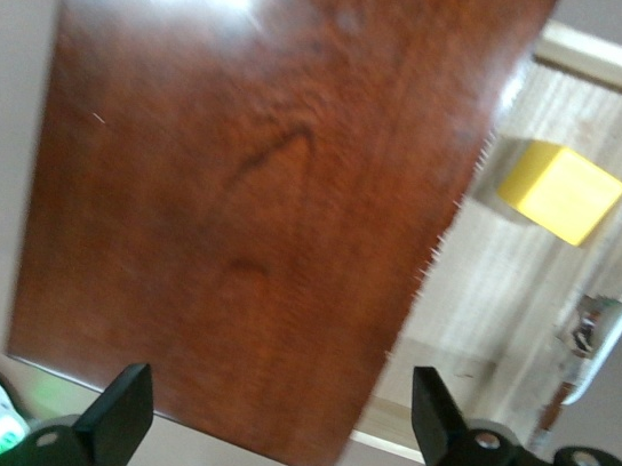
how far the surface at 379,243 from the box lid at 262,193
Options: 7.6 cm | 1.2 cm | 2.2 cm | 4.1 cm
7.6 cm
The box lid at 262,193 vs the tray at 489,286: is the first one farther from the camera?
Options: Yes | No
No
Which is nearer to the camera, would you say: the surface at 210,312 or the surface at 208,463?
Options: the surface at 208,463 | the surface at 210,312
the surface at 210,312
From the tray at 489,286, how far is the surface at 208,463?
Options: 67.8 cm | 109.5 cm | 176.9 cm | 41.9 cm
41.9 cm
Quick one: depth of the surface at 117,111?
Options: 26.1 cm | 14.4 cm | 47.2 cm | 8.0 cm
26.1 cm
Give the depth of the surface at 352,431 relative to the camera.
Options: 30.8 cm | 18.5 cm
30.8 cm
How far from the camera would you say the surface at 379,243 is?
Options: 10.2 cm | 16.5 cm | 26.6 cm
26.6 cm
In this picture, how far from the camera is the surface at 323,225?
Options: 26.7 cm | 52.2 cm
26.7 cm
